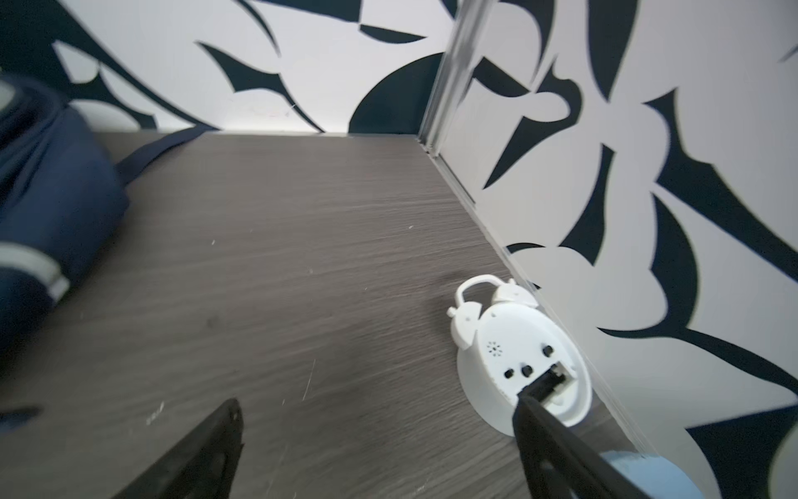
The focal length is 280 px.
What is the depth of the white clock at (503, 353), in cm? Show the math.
Real size ~ 9.2 cm
Edges: (456, 362), (572, 342)
Size in the image = sqrt((572 - 456)**2 + (362 - 342)**2) = 118 px
Distance from the camera = focal length * real size / size in the image = 280 * 9.2 / 118 = 21.8 cm
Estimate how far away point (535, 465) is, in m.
0.09
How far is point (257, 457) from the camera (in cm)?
16.9
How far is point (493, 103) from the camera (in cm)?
40.5
